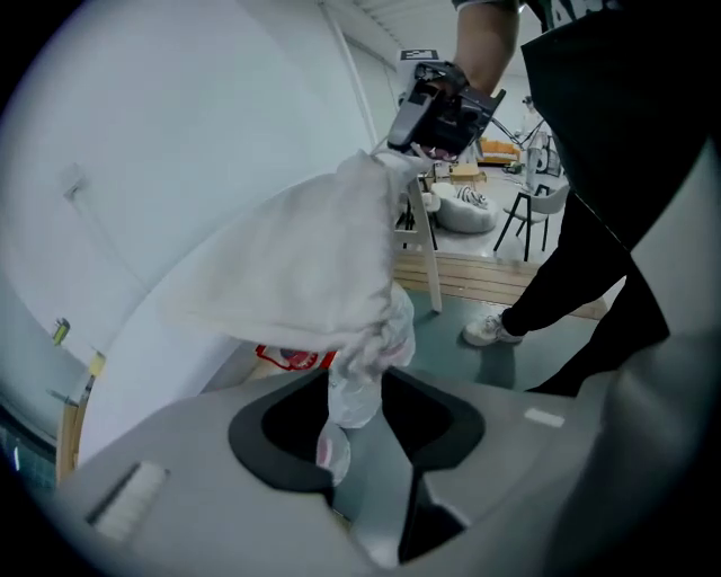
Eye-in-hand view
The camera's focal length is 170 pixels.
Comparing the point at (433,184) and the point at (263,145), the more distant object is the point at (433,184).
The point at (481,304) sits 85.0 cm from the camera.
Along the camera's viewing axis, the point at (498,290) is 93.7 cm out.
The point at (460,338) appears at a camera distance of 75.4 cm.
